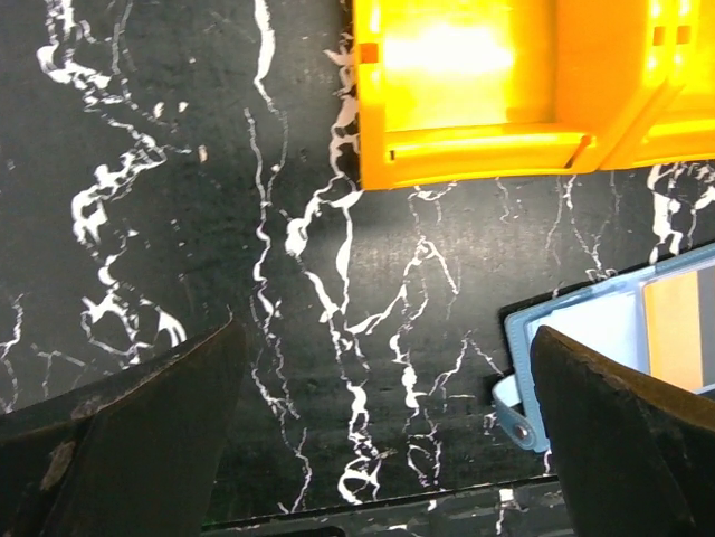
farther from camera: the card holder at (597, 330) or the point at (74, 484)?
The card holder at (597, 330), it's more distant.

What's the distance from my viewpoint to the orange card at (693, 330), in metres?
I'd estimate 0.291 metres.

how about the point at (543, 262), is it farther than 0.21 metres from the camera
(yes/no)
Yes

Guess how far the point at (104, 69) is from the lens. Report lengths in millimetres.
It's about 240 millimetres away.

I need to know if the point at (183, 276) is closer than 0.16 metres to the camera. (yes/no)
No

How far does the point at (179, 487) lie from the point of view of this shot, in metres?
Maybe 0.108 metres.

